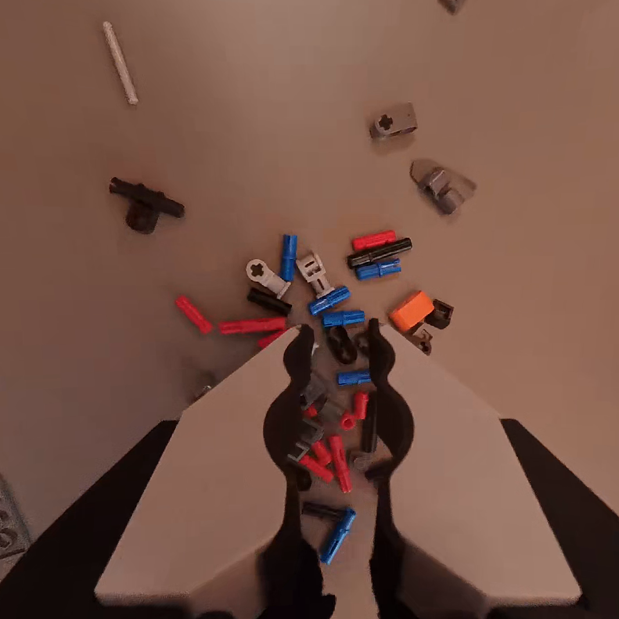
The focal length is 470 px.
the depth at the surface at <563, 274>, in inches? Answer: 7.0 inches.
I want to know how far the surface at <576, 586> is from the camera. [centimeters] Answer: 5.7 centimeters.
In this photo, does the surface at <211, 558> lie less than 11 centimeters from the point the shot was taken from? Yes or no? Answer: Yes.
